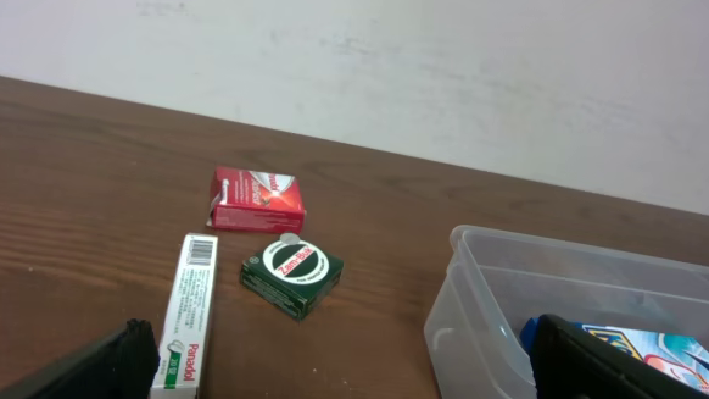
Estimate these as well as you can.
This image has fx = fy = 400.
State whether the red box seen at (256, 204) appears to the left or right of the gripper in the photo.
Answer: left
If the robot moves its gripper to the left, does the gripper head toward the dark green box seen at (291, 273)?
Answer: yep
Does the dark green box seen at (291, 273) appear to the left or to the right of the white Panadol box seen at (183, 341) in the frame?
Answer: right
Does the dark green box seen at (291, 273) have to move farther from or closer to the camera to get to the white Panadol box seen at (183, 341)?
Answer: closer
Would the gripper fingertips overshoot the red box seen at (256, 204) given a forward move of 0.4 m?
Answer: yep
Based on this camera view, which vertical direction (up or down) moves the gripper away from the white Panadol box seen at (183, 341)?
Answer: up
